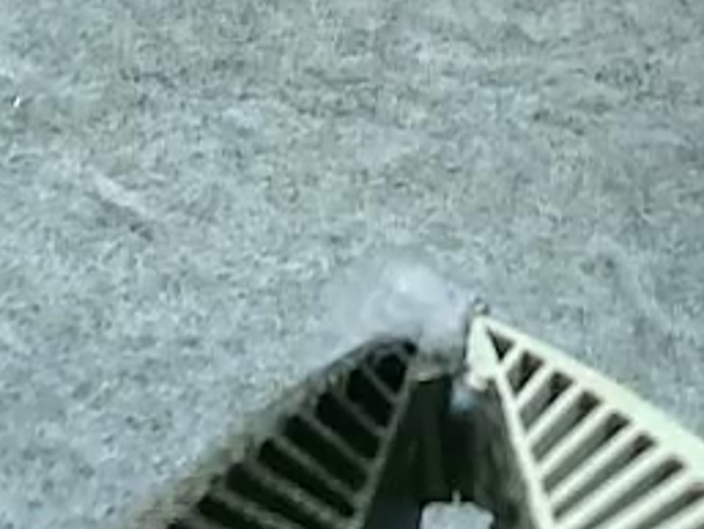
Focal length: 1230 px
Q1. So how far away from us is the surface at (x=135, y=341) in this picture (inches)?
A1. 7.6 in.

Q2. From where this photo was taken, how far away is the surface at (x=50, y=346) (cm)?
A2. The surface at (x=50, y=346) sits about 19.5 cm away.

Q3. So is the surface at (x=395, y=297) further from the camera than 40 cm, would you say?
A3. No.

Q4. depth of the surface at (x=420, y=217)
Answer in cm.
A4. Maybe 19.7 cm.

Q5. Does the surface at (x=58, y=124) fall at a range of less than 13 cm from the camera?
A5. No.

